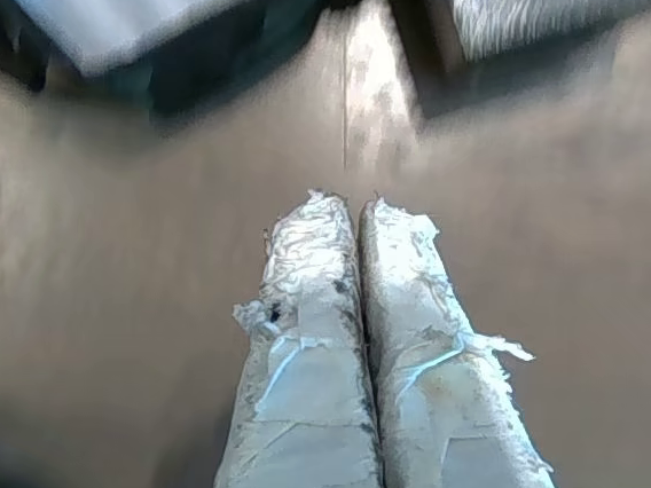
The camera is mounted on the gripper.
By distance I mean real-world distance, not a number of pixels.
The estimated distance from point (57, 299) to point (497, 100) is 42 centimetres.
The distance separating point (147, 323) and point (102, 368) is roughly 6 centimetres.
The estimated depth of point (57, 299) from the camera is 64 centimetres.
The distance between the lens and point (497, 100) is 64 centimetres.
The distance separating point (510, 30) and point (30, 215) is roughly 42 centimetres.
